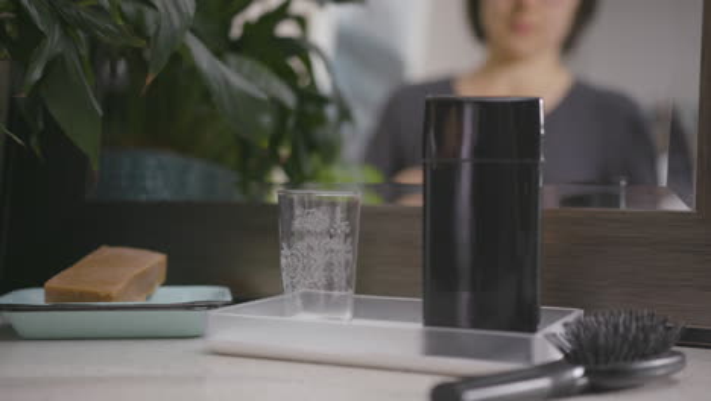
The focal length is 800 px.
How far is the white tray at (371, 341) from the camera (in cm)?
50.9
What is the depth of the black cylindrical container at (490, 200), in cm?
50.7
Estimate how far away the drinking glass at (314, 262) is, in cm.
59.2
